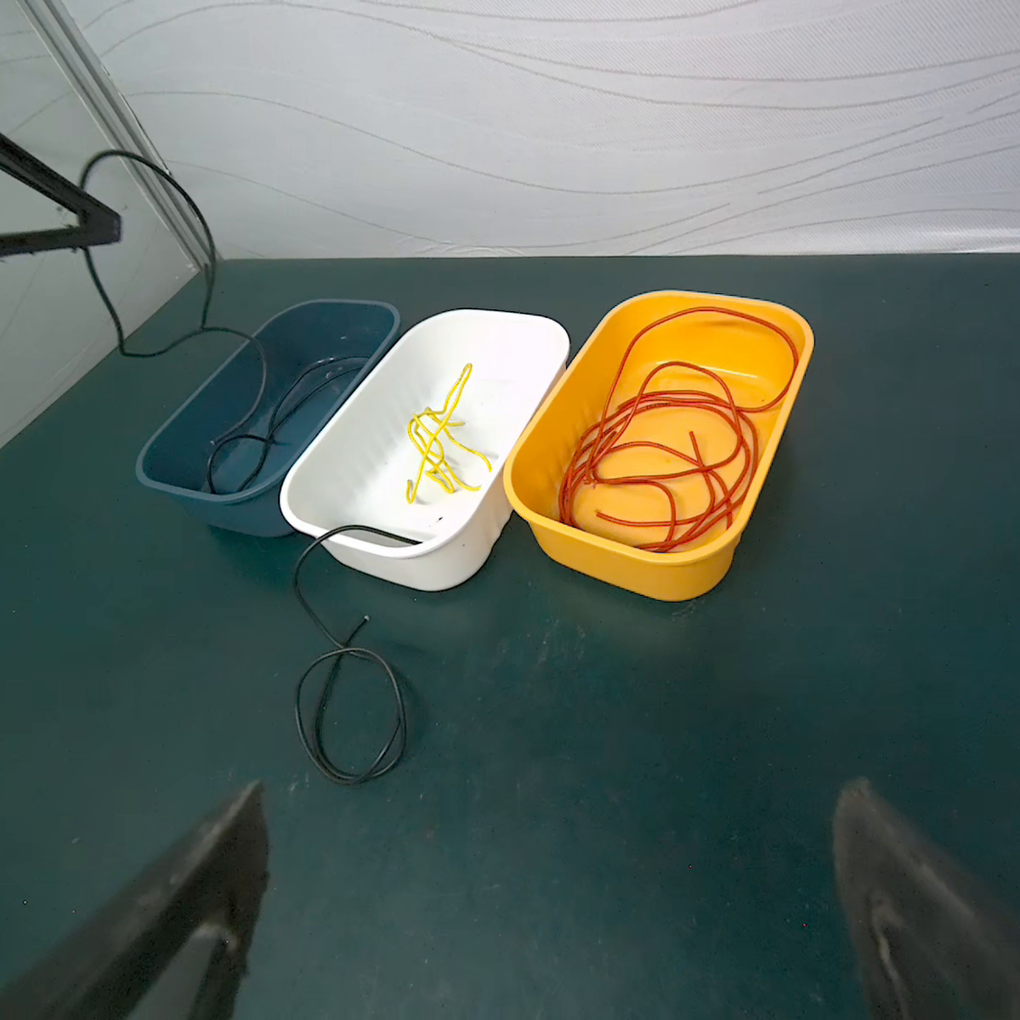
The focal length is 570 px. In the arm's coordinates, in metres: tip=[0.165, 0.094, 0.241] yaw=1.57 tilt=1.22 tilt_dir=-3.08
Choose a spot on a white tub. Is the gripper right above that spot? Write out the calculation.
White tub: at (456, 558)
Spot straight below the gripper: (641, 967)
Offset right in the image ≈ -0.096 m
Offset up in the image ≈ 0.205 m
Image right, in the arm's axes = (cos(yaw), sin(yaw)) = (cos(1.57), sin(1.57)) = (0.001, 1.000)
Image up, in the arm's axes = (-sin(yaw), cos(yaw)) = (-1.000, 0.001)
Move = offset right · image right + offset up · image up = -0.096 · (0.001, 1.000) + 0.205 · (-1.000, 0.001) = (-0.205, -0.096) m
Goal = tip + move = (0.165, 0.094) + (-0.205, -0.096) = (-0.040, -0.002) m
Length of the move = √((-0.205)² + (-0.096)²) = 0.226 m
Lined up (within 0.02 m)? 0.226 ≥ 0.02, so no
